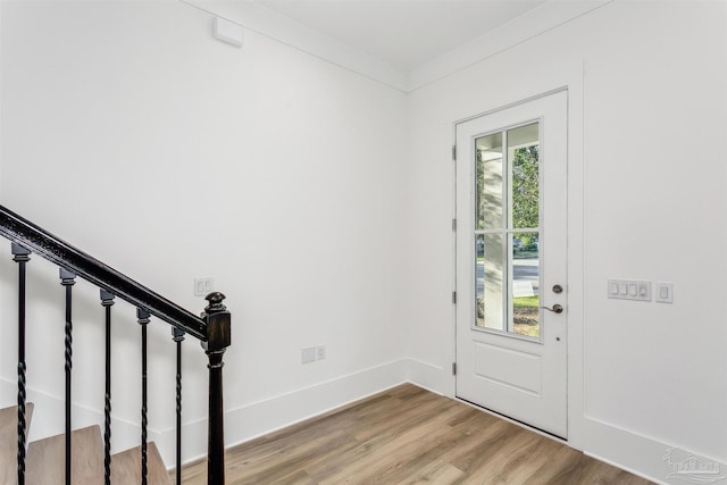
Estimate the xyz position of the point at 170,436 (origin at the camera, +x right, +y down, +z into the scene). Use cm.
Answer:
(-111, 112, 217)

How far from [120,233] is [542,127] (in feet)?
8.76

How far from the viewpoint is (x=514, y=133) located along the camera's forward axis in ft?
8.94

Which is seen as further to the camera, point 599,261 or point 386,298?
point 386,298

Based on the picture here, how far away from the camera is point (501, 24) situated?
2.72m

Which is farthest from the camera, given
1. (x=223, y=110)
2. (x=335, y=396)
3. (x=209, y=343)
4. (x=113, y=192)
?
(x=335, y=396)

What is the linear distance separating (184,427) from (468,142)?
2.78 meters

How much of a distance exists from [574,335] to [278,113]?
8.04 feet

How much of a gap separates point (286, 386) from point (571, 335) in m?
1.94

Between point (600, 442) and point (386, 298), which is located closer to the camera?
point (600, 442)

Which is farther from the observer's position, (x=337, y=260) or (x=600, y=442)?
(x=337, y=260)

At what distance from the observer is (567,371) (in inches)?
95.2

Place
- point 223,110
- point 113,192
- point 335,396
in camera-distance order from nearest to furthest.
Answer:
point 113,192 < point 223,110 < point 335,396

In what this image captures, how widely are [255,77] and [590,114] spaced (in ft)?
7.05

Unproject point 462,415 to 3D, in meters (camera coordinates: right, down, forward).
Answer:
(0.74, 1.28, 2.78)

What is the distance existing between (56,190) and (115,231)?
1.03 ft

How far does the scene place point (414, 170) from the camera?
135 inches

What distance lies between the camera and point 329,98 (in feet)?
9.59

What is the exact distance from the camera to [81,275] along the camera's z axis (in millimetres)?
1176

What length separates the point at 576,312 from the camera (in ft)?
7.76

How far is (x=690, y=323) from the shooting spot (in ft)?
6.40

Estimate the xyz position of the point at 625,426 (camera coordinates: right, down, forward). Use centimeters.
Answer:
(150, 106, 216)

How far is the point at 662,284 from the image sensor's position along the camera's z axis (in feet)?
6.66
